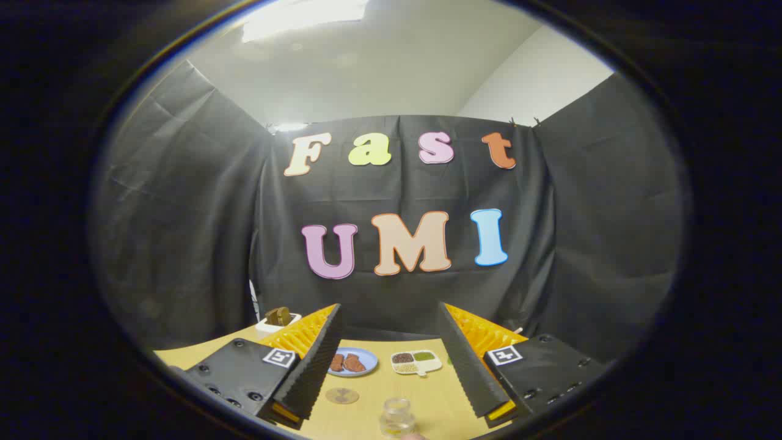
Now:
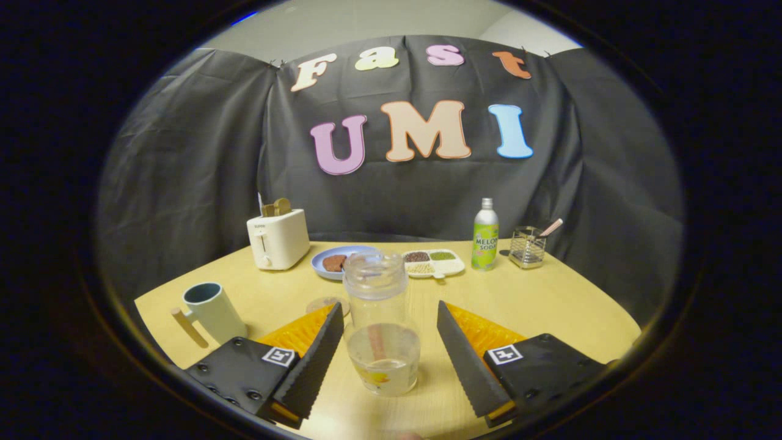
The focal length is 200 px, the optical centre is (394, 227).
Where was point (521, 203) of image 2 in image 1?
[493, 305]
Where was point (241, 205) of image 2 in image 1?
[236, 290]
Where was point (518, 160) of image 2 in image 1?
[493, 266]
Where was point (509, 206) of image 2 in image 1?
[482, 309]
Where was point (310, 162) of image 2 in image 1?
[301, 261]
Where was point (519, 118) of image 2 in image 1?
[498, 223]
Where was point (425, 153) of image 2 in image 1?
[410, 267]
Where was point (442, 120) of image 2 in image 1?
[427, 234]
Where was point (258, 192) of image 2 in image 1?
[250, 280]
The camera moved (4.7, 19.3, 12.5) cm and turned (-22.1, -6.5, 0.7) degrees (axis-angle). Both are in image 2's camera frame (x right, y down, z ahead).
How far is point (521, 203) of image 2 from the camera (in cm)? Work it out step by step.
Same point in image 1: (493, 305)
Lens distortion: too large to triangulate
Depth by eye ≈ 68.3 cm
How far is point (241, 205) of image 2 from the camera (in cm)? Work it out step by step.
Same point in image 1: (236, 290)
Lens distortion: too large to triangulate
Depth by eye ≈ 82.1 cm
